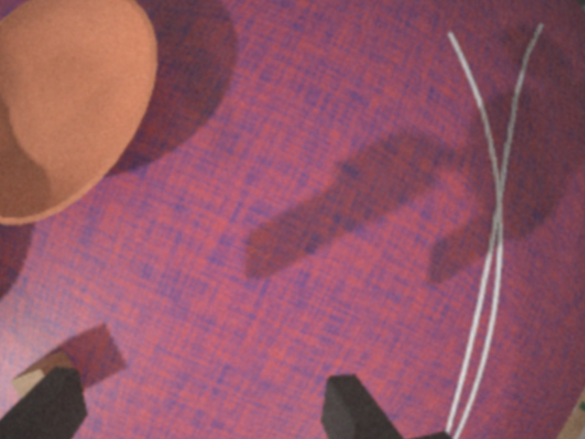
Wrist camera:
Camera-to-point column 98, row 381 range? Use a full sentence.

The z-distance from the camera to point column 98, row 381 is 14.2cm.

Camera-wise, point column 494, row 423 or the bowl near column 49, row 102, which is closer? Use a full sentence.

Comparing point column 494, row 423 and the bowl near column 49, row 102, the smaller distance from the camera belongs to the bowl near column 49, row 102.

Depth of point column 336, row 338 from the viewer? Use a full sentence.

The depth of point column 336, row 338 is 16.7cm.

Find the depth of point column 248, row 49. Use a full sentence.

The estimated depth of point column 248, row 49 from the camera is 16.0cm.

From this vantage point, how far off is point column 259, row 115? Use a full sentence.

Judging by eye, point column 259, row 115 is 16.1cm from the camera.

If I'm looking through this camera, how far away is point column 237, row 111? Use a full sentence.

The camera is separated from point column 237, row 111 by 15.9cm.

